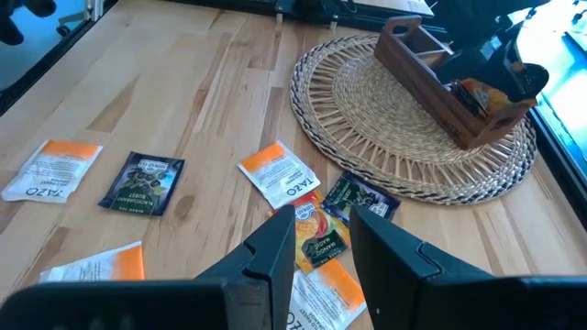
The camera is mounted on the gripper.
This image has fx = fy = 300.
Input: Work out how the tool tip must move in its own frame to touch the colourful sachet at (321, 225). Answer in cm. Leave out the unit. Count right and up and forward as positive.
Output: (1.3, -11.4, 17.8)
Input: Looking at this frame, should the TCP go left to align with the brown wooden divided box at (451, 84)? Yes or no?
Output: No
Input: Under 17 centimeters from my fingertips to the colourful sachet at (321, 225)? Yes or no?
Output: No
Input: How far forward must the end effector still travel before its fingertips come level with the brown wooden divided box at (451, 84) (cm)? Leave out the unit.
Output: 32.4
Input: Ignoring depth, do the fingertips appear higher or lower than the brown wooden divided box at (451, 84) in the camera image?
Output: Lower
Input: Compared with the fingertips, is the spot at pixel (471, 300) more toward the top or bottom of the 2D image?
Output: Bottom
